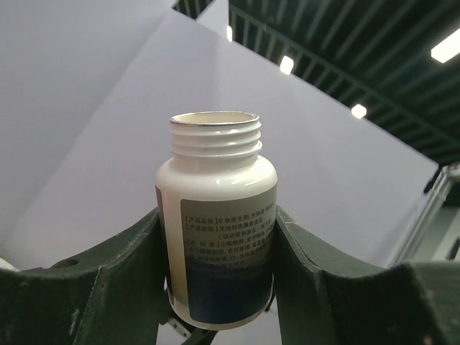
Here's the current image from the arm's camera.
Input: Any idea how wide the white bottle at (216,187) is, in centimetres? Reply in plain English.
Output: Edge to edge, the white bottle at (216,187) spans 4.4 cm.
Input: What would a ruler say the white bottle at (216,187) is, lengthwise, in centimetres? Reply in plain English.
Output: The estimated length of the white bottle at (216,187) is 8.9 cm.
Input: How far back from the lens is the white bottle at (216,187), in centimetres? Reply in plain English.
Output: The white bottle at (216,187) sits 9.3 cm from the camera.
